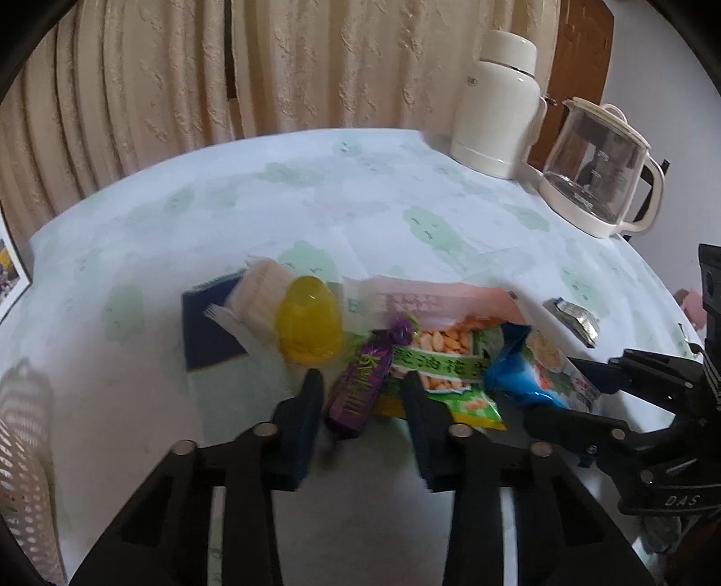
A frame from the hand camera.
Operator: Quick one: how much further out is the spot at pixel [229, 100] than the spot at pixel [331, 456]?
A: 41.5 cm B: 23.7 cm
Robot: A
Operator: Out of the spot at pixel [389, 472] and the spot at pixel [184, 194], which one is the farther away?
A: the spot at pixel [184, 194] B: the spot at pixel [389, 472]
Robot: A
Operator: What's farther from the viewpoint: the spot at pixel [576, 418] or the spot at pixel [435, 257]?
A: the spot at pixel [435, 257] B: the spot at pixel [576, 418]
Robot: A
Operator: How far apart, point to point, are the spot at pixel [576, 418] and the spot at pixel [389, 472]?
A: 9.0 cm B: 4.9 cm
Robot: A
Operator: What distance is the spot at pixel [465, 190] from the camera at?
A: 12.7 cm B: 19.7 cm C: 30.6 cm
Robot: C
Operator: Give an estimate of the distance between the spot at pixel [229, 100] and the spot at pixel [184, 194].
A: 52.2 cm B: 133.5 cm C: 83.5 cm D: 32.7 cm
Robot: A
